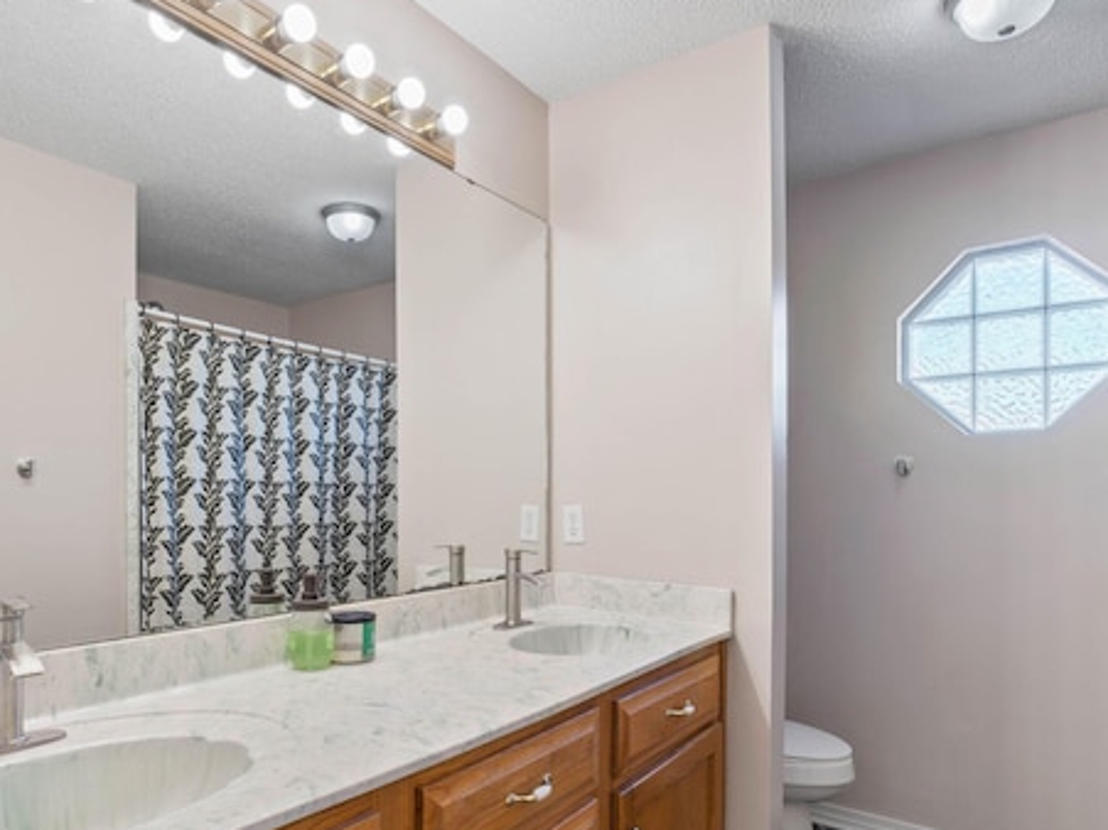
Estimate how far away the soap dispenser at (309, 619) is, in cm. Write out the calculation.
Endpoints: (309, 568), (309, 670)
Actual span ≈ 20.6 cm
Span in the image = 670 - 568 = 102 px
Focal length ≈ 720 px
Depth = focal length * actual span / span in the image = 720 * 20.6 / 102 = 145.4 cm
